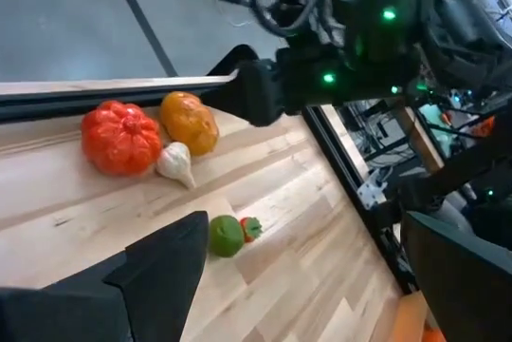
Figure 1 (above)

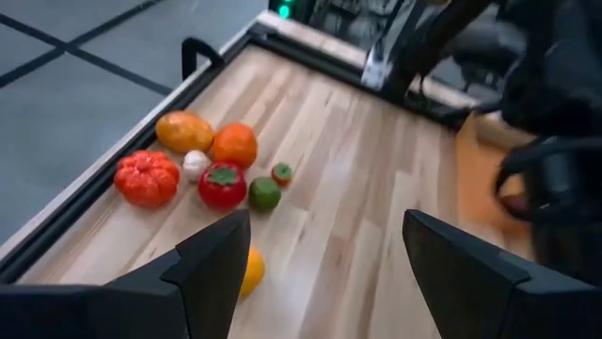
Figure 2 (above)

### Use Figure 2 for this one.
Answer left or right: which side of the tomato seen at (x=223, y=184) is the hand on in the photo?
right

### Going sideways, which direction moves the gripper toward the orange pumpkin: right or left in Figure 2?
left

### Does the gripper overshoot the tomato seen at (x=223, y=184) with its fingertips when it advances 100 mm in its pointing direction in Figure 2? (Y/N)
N

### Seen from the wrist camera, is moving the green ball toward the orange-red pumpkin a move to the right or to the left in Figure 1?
left

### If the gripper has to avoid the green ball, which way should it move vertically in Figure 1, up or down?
up

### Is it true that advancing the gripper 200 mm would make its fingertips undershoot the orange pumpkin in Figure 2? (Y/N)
Y

